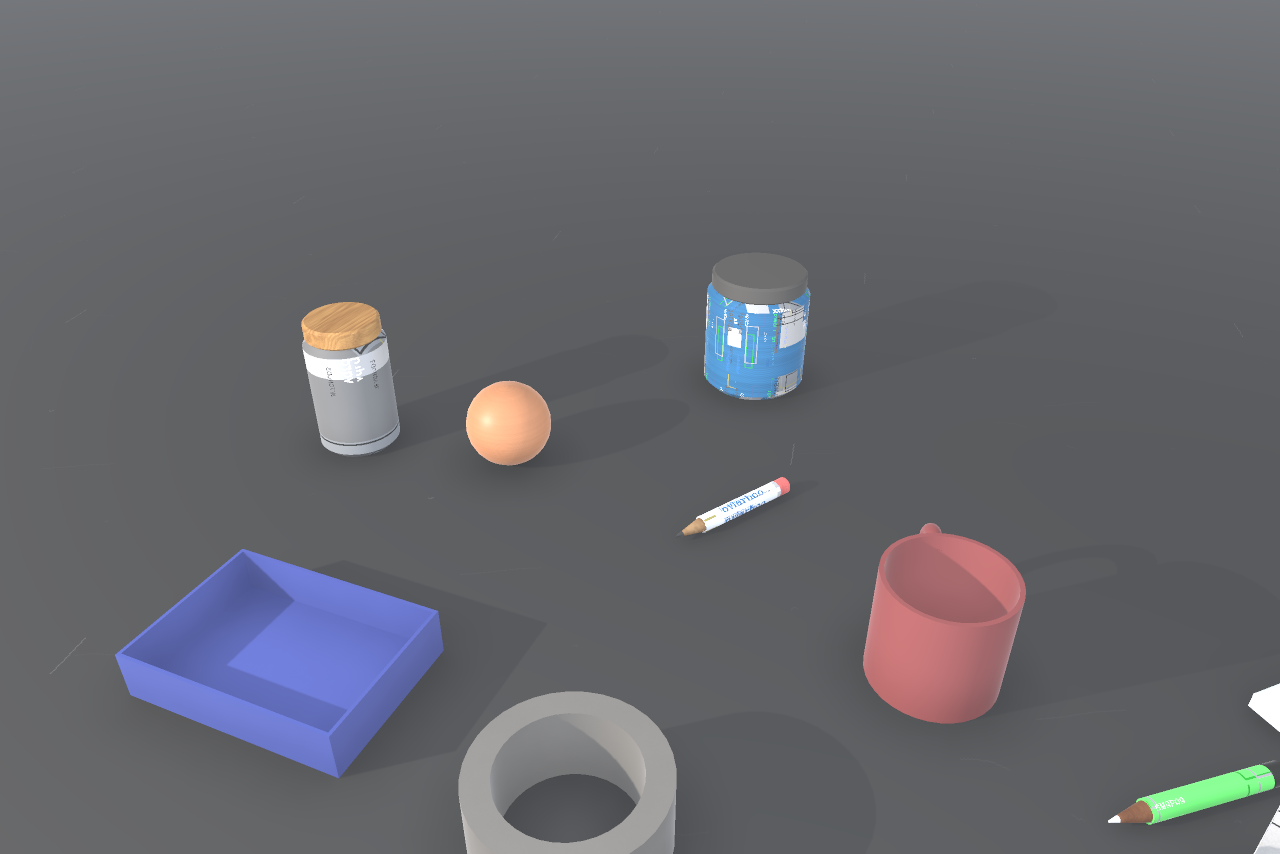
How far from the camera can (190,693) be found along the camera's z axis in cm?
55.7

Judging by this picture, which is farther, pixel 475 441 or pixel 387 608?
pixel 475 441

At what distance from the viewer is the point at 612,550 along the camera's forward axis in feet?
2.302

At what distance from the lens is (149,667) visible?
1.842ft

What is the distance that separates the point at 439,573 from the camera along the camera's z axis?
68.0 centimetres

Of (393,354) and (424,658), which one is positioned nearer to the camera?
(424,658)

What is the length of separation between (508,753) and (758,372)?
1.462 ft

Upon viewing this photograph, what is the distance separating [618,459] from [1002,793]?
1.253 feet

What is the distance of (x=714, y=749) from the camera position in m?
0.554

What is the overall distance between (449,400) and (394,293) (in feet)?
0.805

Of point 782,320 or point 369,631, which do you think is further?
point 782,320

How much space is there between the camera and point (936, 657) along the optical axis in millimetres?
546

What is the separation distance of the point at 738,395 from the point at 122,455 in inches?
20.23

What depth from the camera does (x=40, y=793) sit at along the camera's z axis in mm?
529

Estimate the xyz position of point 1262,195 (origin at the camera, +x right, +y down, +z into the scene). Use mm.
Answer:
(843, -314, 1341)

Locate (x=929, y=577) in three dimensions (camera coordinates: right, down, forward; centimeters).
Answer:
(17.9, 9.3, 61.3)

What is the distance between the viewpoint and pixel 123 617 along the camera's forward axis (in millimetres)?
643

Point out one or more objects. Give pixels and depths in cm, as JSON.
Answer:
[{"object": "jar", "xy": [756, 325], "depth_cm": 83.3}, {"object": "ball", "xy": [508, 423], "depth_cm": 74.9}]
